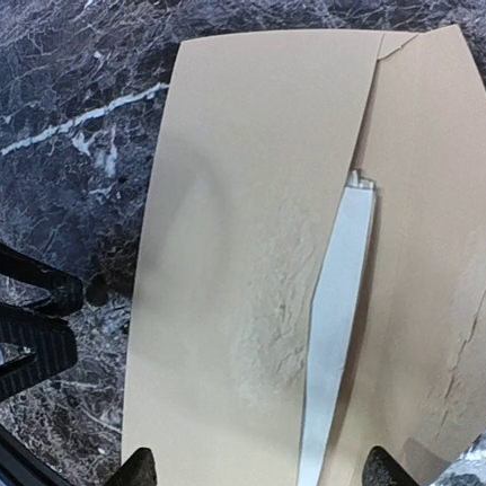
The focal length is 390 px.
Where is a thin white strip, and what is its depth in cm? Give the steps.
Location: (342, 270)
Edge pixels: (309, 342), (347, 349)
Apparent size = sqrt((347 - 309)**2 + (349 - 342)**2) = 39 px
Physical size ~ 1.3 cm
Distance from the camera = focal length * physical size / apparent size = 390 * 1.3 / 39 = 13.0 cm
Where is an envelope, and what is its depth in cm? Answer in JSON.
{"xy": [274, 113], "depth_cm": 14.2}
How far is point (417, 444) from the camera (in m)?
0.12
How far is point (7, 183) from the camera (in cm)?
21.9
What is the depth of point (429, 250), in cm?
11.9
